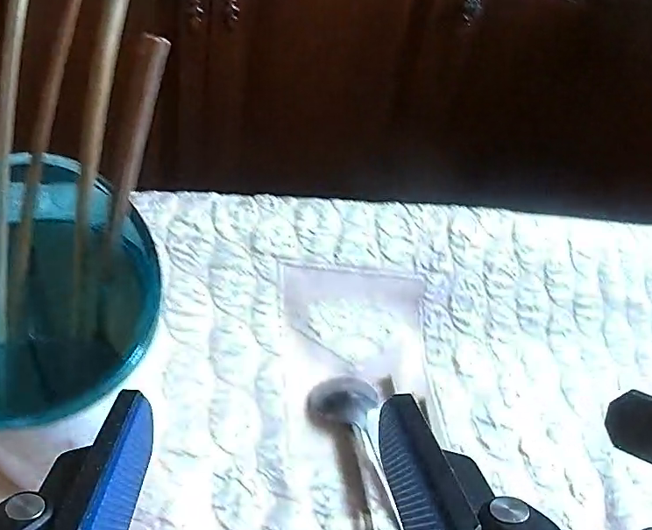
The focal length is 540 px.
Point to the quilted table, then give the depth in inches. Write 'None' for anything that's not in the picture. (577, 300), 15.7 in
